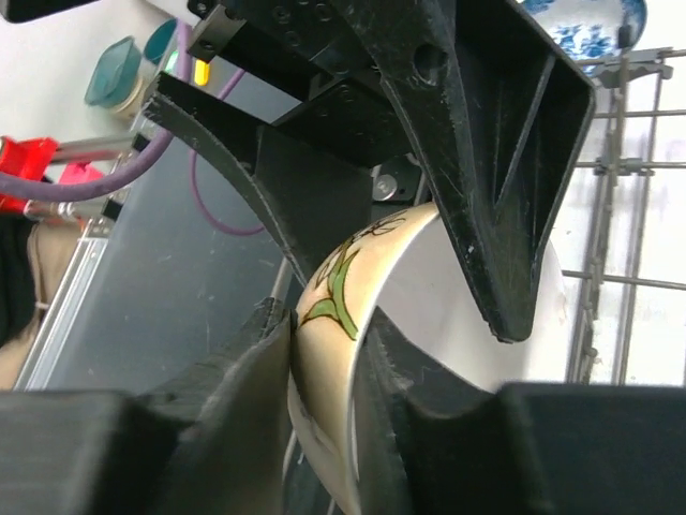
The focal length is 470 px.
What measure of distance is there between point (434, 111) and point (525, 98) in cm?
3.6

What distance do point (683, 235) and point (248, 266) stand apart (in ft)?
1.34

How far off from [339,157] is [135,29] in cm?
268.7

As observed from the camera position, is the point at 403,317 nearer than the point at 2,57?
Yes

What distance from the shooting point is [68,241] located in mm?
853

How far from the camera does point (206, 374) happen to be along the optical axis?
85 mm

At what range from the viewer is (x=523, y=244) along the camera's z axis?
133 millimetres

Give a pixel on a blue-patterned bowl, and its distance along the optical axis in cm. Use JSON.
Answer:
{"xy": [581, 21], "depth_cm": 40.1}

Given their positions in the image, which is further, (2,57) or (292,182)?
(2,57)

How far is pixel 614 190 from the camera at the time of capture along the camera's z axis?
37.2 centimetres

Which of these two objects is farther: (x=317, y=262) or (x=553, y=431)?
(x=317, y=262)

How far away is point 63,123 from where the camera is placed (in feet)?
6.79

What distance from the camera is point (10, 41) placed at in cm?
190.7

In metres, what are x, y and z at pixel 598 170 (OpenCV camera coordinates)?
(0.207, -0.071, 0.381)

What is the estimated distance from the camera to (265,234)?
54.2 centimetres

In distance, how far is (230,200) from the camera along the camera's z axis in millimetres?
599

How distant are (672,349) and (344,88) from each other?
0.960 feet

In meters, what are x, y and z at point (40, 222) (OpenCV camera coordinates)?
(-0.609, -0.070, 0.912)
